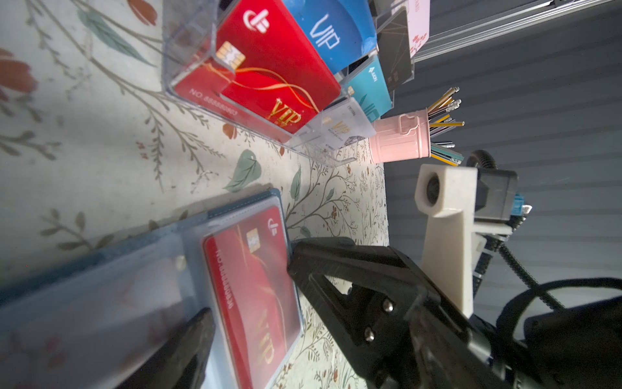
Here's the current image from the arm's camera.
For the red credit card at (260, 27), what's the left/right correction for the gripper? Answer: 20 mm left
Is my end effector aligned on the red VIP card at (247, 250) inside 18 mm? Yes or no? Answer: No
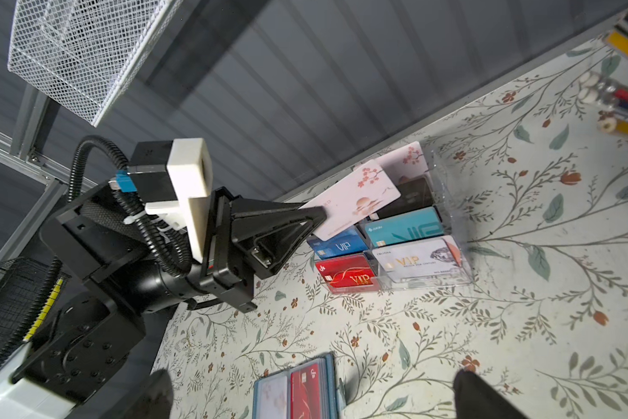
For the red card at (305, 380), what's the left/right correction for the gripper? Answer: 10 mm left
Is my end effector aligned on the pink-white VIP card at (365, 191) inside 20 mm? Yes or no? Answer: No
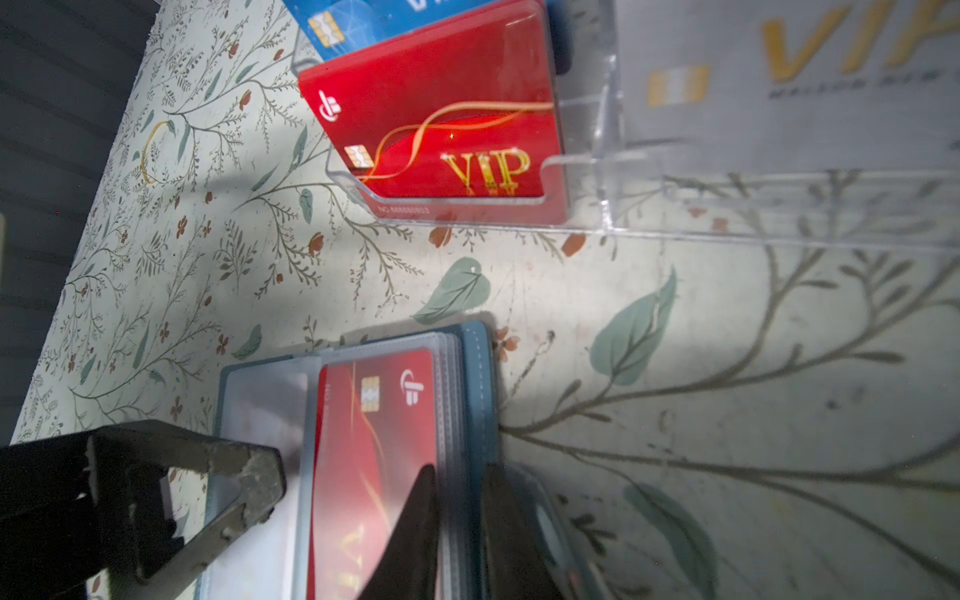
For the red credit card at (378, 440), what's the left/right correction for the gripper? Answer: 26 mm left
